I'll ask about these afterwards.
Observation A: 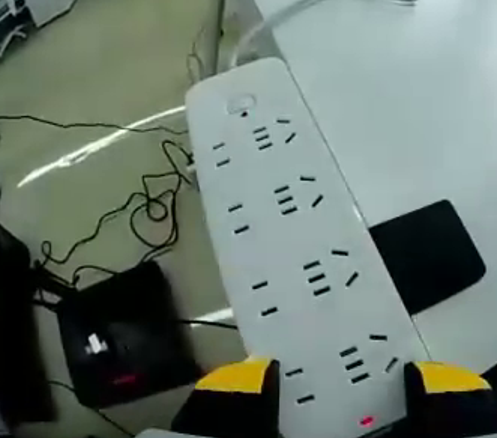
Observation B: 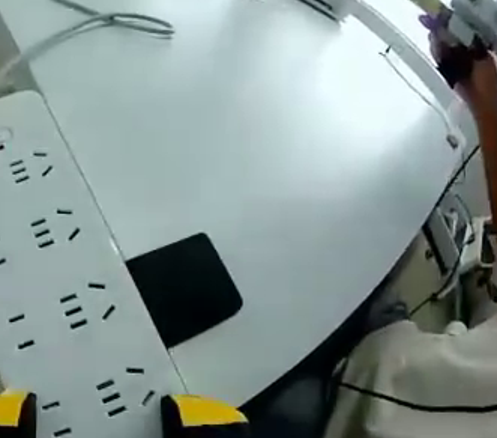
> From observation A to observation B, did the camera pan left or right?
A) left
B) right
B
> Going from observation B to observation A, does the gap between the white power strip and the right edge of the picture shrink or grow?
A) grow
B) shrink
B
